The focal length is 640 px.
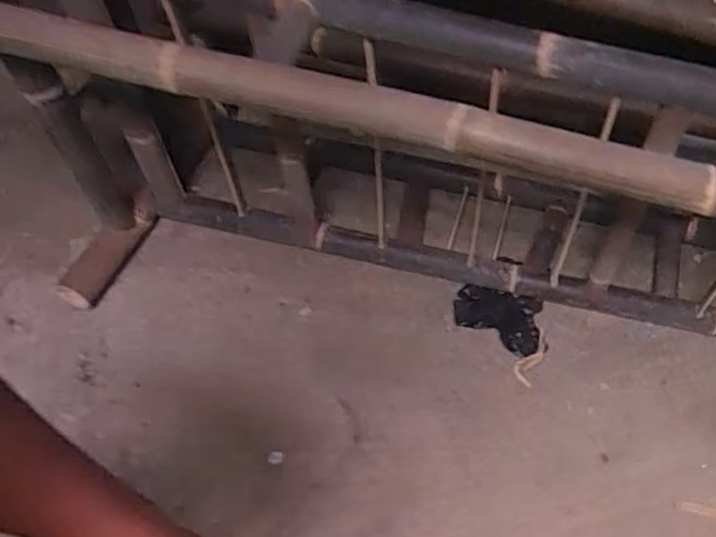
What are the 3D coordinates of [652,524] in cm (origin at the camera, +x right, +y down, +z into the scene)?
(62.0, 54.1, 126.0)

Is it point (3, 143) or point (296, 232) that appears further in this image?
point (3, 143)

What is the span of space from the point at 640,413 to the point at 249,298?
0.94 metres

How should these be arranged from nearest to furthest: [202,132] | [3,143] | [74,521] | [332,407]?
[74,521], [332,407], [202,132], [3,143]

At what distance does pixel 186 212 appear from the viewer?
1.65 metres

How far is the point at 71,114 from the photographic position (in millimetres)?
1443

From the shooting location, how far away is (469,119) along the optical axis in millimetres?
885

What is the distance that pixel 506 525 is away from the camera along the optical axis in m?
1.27

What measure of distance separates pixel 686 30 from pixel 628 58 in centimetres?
28.8

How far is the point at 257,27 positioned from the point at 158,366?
75.9 centimetres

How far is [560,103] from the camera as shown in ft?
4.76

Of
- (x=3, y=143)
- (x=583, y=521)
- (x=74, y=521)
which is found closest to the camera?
(x=74, y=521)

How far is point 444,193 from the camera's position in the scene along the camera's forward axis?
5.593 ft

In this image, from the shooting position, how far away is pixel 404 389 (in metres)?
1.46

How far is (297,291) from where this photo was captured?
1578mm

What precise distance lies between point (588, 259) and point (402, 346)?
0.54 meters

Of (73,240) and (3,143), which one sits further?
(3,143)

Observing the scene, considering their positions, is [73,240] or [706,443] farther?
[73,240]

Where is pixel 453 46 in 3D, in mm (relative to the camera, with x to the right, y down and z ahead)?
(164, -372, 1042)

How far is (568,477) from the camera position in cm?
131.6

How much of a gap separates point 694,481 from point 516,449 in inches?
15.74

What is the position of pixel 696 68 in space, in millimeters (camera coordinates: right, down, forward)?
(549, -327, 931)

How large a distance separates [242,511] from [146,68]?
82.5 cm
